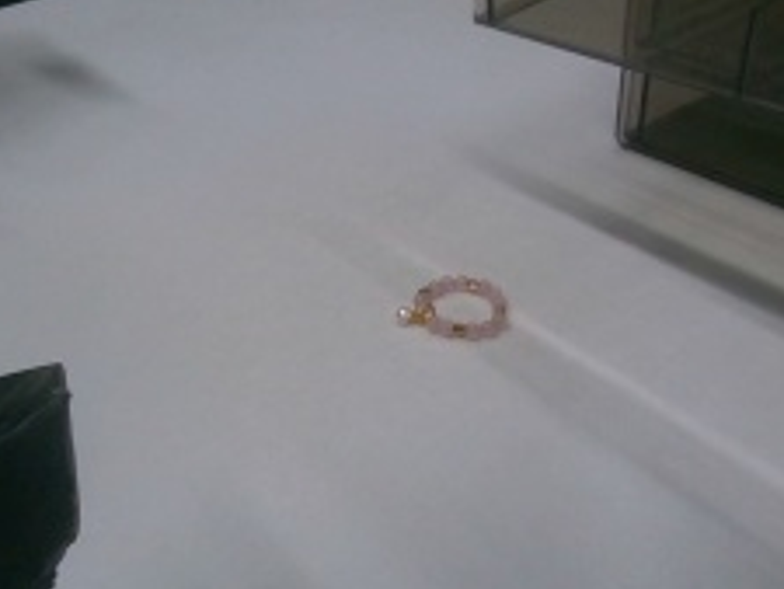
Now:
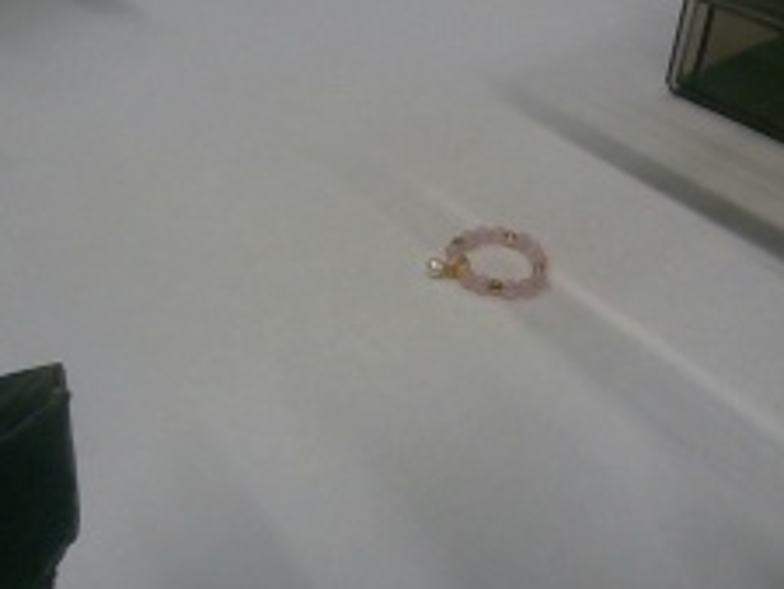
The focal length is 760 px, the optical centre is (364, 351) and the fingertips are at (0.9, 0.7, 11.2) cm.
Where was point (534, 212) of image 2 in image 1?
[495, 261]
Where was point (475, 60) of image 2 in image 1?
[438, 128]
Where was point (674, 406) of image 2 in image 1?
[631, 430]
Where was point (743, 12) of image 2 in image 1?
[658, 73]
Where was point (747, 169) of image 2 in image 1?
[692, 211]
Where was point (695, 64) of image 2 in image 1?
[638, 120]
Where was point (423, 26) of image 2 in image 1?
[390, 100]
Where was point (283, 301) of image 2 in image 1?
[265, 353]
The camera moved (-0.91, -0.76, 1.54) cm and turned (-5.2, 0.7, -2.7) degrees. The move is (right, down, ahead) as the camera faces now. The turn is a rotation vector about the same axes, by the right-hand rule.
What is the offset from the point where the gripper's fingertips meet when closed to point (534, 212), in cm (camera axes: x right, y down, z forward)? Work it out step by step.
Same point in image 1: (495, 261)
Lens distortion: small
Corrected for the turn = (495, 261) rotated by (5.2, -0.7, 2.7) degrees = (493, 197)
Parallax in x = 493 - 534 = -41 px
Pixels from centre = 493 - 364 = 129 px
Depth = (focal length * move right - pixels from centre * move ahead) / parallax = (760 * (-0.91) - 129 * 1.54) / (-41) = (-691.6 - 198.66) / (-41) = -890.26 / (-41) = 21.7 cm
Right of the camera = (x - centre x) * depth / focal length = (534 - 364) * 21.7 / 760 = 4.9 cm
Down from the camera = (y - centre y) * depth / focal length = (212 - 351) * 21.7 / 760 = -4.0 cm
From the fingertips = (right, down, depth) - fingertips = (4.9, -4.0, 21.7) - (0.9, 0.7, 11.2) = (4.0, -4.7, 10.5) cm
Between the fingers? no
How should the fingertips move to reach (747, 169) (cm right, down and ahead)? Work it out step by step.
Same point in image 1: (692, 211)
Lens distortion: small
Corrected for the turn = (692, 211) rotated by (5.2, -0.7, 2.7) degrees = (695, 155)
Parallax in x = 695 - 747 = -52 px
Pixels from centre = 695 - 364 = 331 px
Depth = (focal length * move right - pixels from centre * move ahead) / parallax = (760 * (-0.91) - 331 * 1.54) / (-52) = (-691.6 - 509.74) / (-52) = -1201.34 / (-52) = 23.1 cm
Right of the camera = (x - centre x) * depth / focal length = (747 - 364) * 23.1 / 760 = 11.6 cm
Down from the camera = (y - centre y) * depth / focal length = (169 - 351) * 23.1 / 760 = -5.5 cm
From the fingertips = (right, down, depth) - fingertips = (11.6, -5.5, 23.1) - (0.9, 0.7, 11.2) = (10.7, -6.2, 11.9) cm
Between the fingers? no
